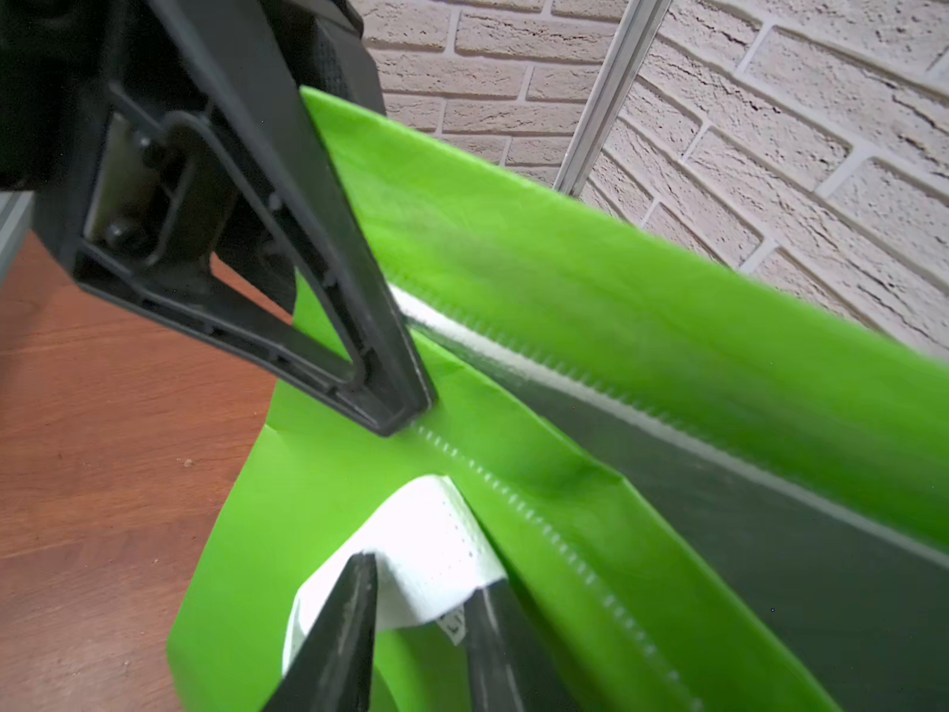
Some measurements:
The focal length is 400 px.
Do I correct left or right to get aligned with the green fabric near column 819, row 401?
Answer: right
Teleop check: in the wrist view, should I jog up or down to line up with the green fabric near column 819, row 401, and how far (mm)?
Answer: up 57
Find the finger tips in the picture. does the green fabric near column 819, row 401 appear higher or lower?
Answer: higher
